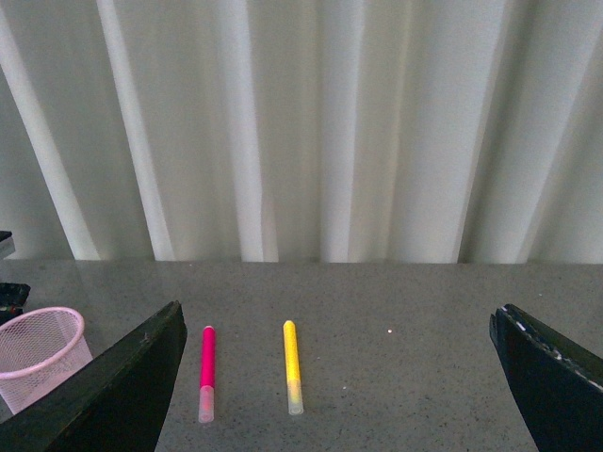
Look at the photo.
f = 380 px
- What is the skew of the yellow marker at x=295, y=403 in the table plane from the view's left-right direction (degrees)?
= 85
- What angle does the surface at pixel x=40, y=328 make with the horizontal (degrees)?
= 75
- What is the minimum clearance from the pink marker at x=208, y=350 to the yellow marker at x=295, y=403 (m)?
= 0.08
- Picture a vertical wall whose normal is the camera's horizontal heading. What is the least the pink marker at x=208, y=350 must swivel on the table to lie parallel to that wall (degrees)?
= 80
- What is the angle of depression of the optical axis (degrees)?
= 28
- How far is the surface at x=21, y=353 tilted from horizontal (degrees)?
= 68
